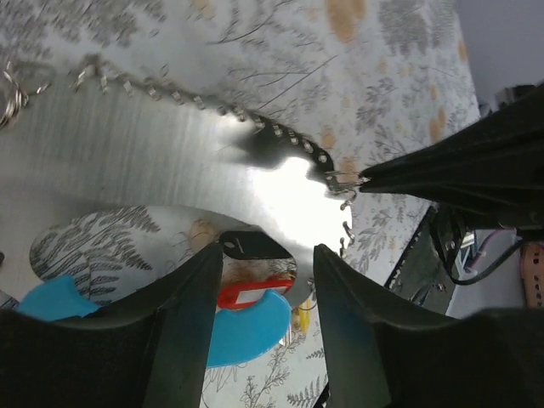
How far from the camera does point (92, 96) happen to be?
126 millimetres

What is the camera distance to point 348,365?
0.08 metres

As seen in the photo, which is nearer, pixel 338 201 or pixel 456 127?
pixel 338 201

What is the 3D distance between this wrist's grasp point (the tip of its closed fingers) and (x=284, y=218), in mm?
21

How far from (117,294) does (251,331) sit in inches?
2.50

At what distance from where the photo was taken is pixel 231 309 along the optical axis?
16.0 centimetres

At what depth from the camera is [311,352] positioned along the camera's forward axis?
0.24 metres

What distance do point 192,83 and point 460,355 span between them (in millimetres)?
180

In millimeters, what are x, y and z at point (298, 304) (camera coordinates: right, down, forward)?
(14, 54, 185)

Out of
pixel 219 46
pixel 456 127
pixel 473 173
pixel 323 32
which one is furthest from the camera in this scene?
pixel 456 127

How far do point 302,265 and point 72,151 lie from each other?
0.12 meters

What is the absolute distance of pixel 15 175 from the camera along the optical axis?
0.389 feet

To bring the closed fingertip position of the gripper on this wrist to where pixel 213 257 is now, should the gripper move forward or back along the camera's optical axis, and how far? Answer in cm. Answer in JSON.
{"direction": "back", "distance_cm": 2.0}

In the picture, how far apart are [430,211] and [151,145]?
1.183ft

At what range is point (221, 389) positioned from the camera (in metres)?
0.18

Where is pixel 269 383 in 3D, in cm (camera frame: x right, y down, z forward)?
(-0.3, 11.0, 20.7)

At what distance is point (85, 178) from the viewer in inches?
4.95

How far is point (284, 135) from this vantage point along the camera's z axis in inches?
6.20

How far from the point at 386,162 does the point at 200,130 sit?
0.09 m

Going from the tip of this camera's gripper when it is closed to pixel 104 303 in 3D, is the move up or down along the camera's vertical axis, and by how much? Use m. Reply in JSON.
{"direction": "down", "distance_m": 0.023}

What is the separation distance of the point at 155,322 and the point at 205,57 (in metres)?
0.16

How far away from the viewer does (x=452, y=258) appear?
41.5cm

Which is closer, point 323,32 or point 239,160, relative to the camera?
point 239,160

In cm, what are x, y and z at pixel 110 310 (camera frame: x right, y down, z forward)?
(-3.8, 2.4, 7.6)

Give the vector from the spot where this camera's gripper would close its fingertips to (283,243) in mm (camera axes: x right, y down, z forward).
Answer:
(8, -1, 16)

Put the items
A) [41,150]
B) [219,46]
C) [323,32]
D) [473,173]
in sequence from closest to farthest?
[41,150]
[473,173]
[219,46]
[323,32]

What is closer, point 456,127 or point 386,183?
point 386,183
